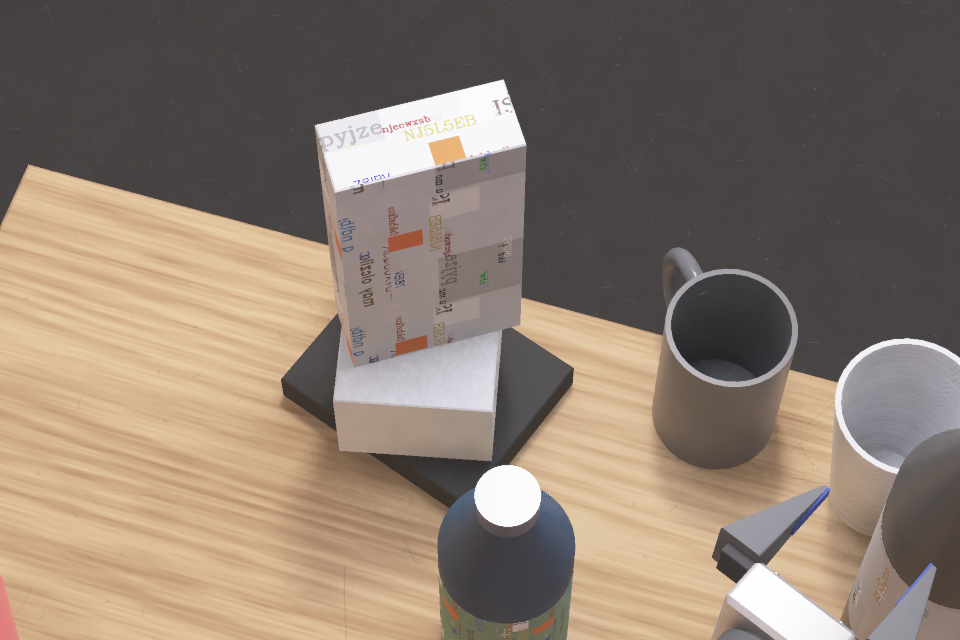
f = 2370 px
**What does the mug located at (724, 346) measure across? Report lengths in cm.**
6.7 centimeters

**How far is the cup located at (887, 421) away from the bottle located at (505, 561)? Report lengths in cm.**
27.5 centimeters

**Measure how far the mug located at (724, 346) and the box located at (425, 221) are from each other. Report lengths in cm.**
25.6 centimeters

